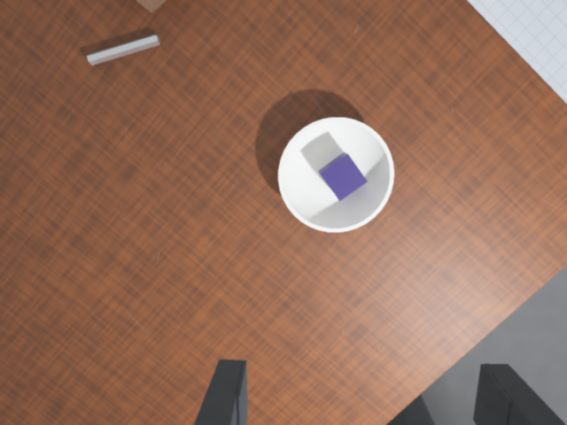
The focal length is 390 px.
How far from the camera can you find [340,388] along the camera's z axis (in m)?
0.423

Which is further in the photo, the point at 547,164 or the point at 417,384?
the point at 417,384

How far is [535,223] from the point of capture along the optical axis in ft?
1.246

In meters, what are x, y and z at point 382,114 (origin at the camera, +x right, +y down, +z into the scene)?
(0.091, -0.090, 0.364)

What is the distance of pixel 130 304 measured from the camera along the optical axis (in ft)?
1.350

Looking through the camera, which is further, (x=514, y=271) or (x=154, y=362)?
(x=154, y=362)

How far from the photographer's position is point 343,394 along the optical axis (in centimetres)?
42.4

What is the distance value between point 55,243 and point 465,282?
0.415 meters

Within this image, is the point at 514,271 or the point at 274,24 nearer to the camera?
the point at 274,24

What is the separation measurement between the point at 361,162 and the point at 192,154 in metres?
0.160

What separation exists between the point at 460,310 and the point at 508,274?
0.059 meters

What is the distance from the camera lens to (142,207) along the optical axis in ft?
1.280

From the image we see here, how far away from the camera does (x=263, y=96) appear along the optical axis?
1.197ft

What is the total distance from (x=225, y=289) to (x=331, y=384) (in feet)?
0.504

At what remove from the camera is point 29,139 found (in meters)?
0.380

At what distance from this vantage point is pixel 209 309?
1.344ft

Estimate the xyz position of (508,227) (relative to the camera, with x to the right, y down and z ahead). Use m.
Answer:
(0.218, 0.015, 0.382)
